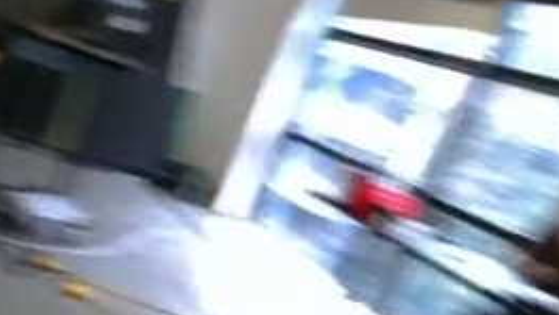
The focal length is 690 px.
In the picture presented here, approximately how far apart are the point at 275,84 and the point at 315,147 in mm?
584

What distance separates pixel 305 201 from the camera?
5.230 m

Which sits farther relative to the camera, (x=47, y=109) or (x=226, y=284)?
(x=226, y=284)

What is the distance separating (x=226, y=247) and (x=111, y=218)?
0.816m

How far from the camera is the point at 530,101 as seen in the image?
4301 mm

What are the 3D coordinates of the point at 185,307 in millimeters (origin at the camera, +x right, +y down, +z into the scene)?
(-444, 706, 3174)

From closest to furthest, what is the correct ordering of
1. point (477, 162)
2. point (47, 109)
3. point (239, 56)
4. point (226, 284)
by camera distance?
point (47, 109) < point (226, 284) < point (477, 162) < point (239, 56)

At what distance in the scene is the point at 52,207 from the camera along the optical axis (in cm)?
339.3

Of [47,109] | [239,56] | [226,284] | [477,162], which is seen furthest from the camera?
[239,56]

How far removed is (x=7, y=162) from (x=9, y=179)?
0.209 meters

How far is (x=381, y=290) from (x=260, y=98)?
1848 mm

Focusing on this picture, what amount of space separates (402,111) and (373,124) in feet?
0.816

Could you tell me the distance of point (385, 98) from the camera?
16.560 feet

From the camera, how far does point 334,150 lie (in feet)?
17.221

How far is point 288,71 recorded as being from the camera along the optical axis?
18.008ft

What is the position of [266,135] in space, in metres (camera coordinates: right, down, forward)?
(-0.124, -0.167, 5.551)

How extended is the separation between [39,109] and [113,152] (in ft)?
2.580

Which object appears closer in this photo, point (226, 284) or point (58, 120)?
point (58, 120)

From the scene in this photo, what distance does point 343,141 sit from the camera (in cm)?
522.2

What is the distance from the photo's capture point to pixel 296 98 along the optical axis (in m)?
5.613

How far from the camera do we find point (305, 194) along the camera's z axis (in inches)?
207.18

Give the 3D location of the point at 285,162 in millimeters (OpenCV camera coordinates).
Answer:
(27, 51, 5532)
